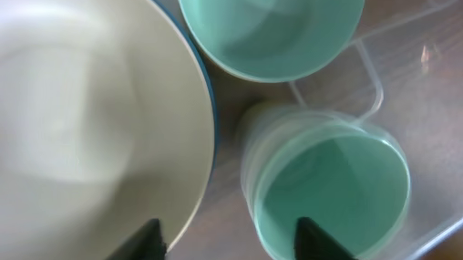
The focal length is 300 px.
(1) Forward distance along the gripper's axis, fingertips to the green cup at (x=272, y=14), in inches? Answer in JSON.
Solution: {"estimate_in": 7}
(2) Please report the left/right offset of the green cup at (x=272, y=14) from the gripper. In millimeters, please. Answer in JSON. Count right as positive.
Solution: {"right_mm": 31}
